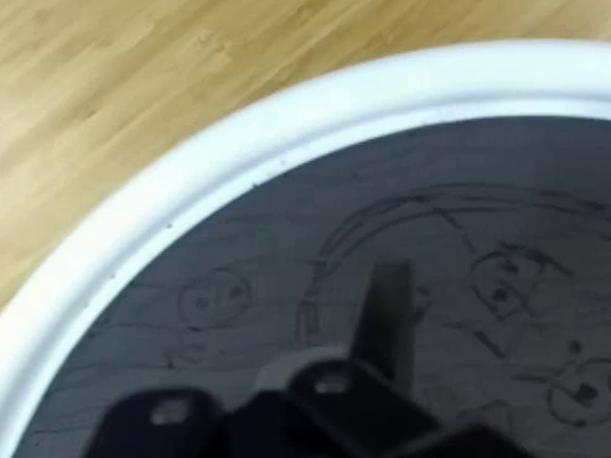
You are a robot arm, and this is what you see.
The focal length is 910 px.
Given point x=131, y=73 and point x=436, y=379, the farther one from the lens is point x=131, y=73.
Looking through the camera, point x=5, y=20 is about 44.4 cm away.
The distance between the camera and point x=394, y=295 comes out to 14.1 cm.
The estimated distance from point x=583, y=282 to point x=5, y=20 is 33.5 cm.
Measured point to point, point x=131, y=73 and point x=356, y=232 are 24.4 cm apart.
Of point x=1, y=142 and point x=583, y=282, the one nearer the lens is point x=583, y=282.
The camera sees point x=356, y=232 at a depth of 20.8 cm.
